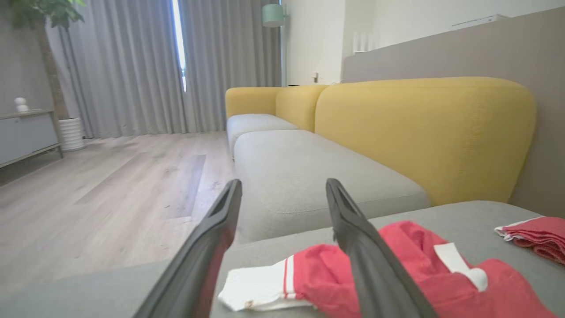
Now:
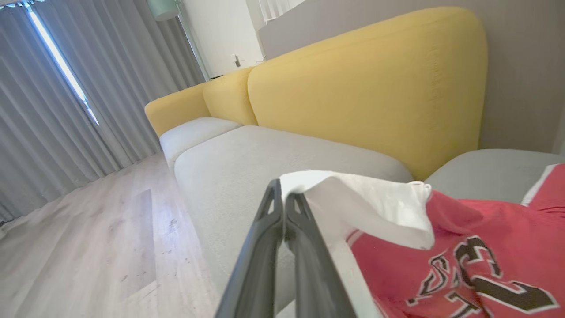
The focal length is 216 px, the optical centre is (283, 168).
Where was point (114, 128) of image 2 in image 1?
[195, 99]
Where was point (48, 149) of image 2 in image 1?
[141, 96]
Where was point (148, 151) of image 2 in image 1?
[212, 126]
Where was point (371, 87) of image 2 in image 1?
[421, 124]
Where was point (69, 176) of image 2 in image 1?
[147, 122]
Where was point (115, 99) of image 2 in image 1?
[206, 77]
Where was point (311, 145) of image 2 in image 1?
[355, 157]
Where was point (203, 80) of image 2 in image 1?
[280, 84]
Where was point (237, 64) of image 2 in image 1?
[315, 80]
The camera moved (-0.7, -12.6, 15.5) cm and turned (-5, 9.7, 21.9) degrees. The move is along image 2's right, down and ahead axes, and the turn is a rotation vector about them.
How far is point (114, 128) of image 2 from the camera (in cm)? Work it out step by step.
Match in image 1: (195, 99)
Lens distortion: small
Corrected for the turn = (195, 99) rotated by (5, -9.7, -21.9) degrees = (120, 121)
Parallax in y = 121 - 128 = -7 px, too small to triangulate
Estimated depth ≈ 275.4 cm
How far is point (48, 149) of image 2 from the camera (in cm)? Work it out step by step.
Match in image 1: (141, 96)
Lens distortion: too large to triangulate
Estimated depth ≈ 243.9 cm
